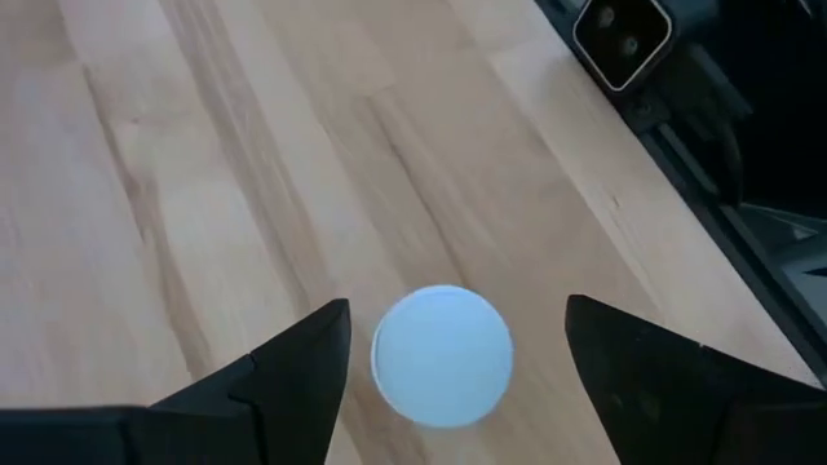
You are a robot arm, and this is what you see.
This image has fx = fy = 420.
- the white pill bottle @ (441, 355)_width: 3.5 centimetres
